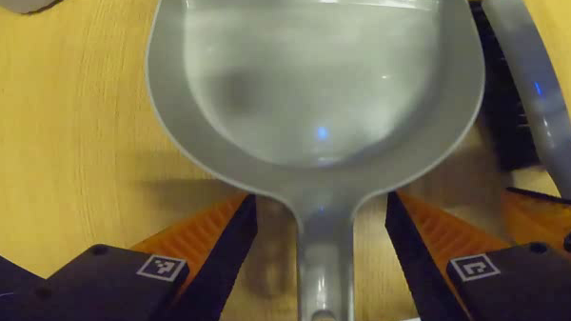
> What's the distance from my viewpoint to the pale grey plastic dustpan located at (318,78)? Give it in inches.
Approx. 6.2in
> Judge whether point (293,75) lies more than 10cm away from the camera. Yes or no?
Yes
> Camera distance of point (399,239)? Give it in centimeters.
Approx. 12.7cm
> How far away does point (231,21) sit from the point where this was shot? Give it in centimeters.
Approx. 15.5cm
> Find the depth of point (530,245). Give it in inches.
Approx. 3.0in
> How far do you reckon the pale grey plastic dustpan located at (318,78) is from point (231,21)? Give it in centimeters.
Approx. 6.3cm
